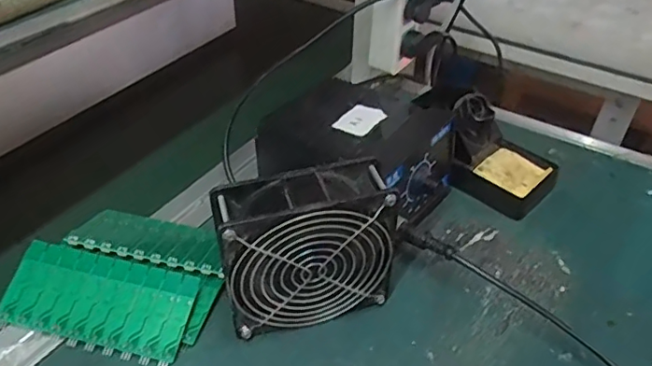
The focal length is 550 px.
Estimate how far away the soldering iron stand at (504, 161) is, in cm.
51.4
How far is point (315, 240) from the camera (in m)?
0.366
